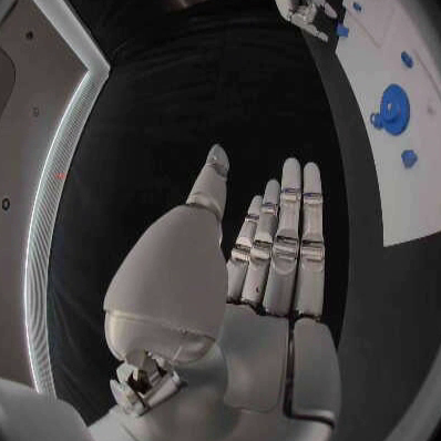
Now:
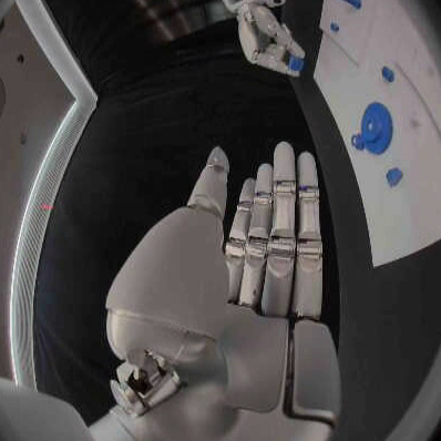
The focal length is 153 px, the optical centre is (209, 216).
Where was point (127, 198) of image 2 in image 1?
[142, 165]
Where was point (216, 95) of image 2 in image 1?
[233, 64]
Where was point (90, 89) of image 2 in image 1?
[102, 58]
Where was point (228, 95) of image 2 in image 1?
[246, 65]
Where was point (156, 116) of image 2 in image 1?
[171, 84]
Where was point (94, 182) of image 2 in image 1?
[108, 149]
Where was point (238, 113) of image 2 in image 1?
[256, 83]
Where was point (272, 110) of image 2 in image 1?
[290, 82]
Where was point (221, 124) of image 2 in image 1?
[237, 93]
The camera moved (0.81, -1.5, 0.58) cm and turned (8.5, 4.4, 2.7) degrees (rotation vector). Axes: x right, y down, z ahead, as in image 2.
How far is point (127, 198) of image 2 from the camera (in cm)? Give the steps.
Same point in image 1: (142, 165)
Lens distortion: too large to triangulate
Depth by eye ≈ 71.5 cm
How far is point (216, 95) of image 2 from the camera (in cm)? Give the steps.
Same point in image 1: (233, 64)
Lens distortion: too large to triangulate
Depth by eye ≈ 83.9 cm
